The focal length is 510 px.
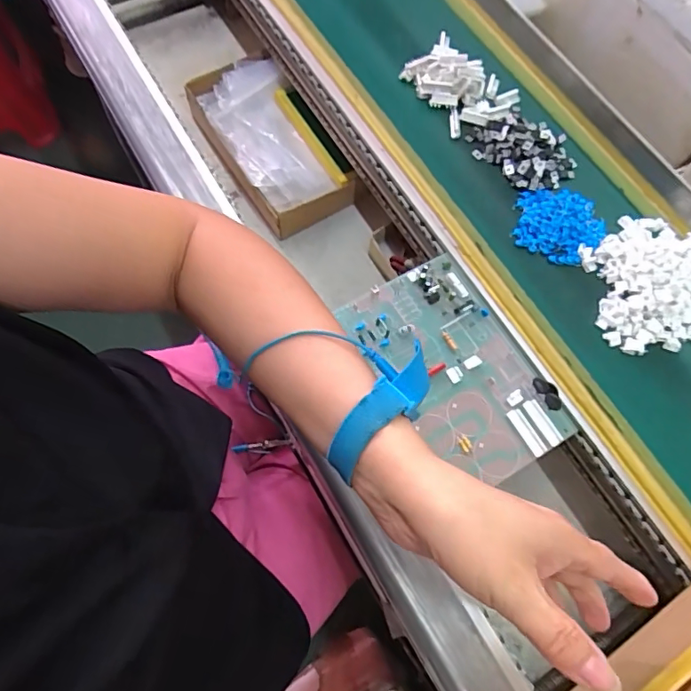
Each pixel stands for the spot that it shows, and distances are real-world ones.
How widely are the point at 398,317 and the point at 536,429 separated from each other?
14.4 centimetres

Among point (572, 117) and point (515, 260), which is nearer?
point (515, 260)

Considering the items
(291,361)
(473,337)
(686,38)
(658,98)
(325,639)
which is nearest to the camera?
(291,361)

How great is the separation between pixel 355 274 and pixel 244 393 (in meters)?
0.179

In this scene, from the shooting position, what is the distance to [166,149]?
0.482 meters

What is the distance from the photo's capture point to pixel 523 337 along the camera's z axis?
436mm

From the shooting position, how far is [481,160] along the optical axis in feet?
1.630

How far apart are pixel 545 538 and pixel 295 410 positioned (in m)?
0.141

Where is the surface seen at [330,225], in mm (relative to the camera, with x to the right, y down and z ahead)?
(-17, -139, 593)

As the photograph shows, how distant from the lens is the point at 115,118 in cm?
51.0

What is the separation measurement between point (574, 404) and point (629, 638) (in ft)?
0.539

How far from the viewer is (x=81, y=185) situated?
296 mm

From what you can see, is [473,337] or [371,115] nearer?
[473,337]

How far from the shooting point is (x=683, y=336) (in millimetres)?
431

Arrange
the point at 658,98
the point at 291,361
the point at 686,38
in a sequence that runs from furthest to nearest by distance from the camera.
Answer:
the point at 658,98 > the point at 686,38 > the point at 291,361

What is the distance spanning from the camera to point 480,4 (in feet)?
1.947

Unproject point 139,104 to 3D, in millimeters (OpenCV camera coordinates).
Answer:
(-198, -233, 495)

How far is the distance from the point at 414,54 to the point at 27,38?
47.81 inches

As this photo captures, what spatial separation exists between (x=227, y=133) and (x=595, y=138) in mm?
403

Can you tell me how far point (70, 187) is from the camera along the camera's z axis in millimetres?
294

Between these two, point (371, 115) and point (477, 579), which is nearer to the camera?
point (477, 579)

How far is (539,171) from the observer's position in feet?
1.578

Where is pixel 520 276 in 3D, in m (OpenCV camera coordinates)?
(0.154, -0.060, 0.451)
